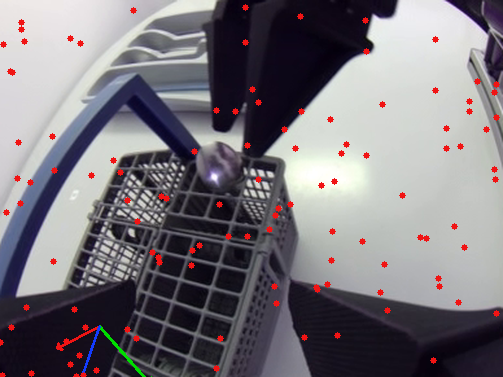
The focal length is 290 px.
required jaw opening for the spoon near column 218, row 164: 3.0cm
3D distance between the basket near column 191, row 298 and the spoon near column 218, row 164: 8.6cm
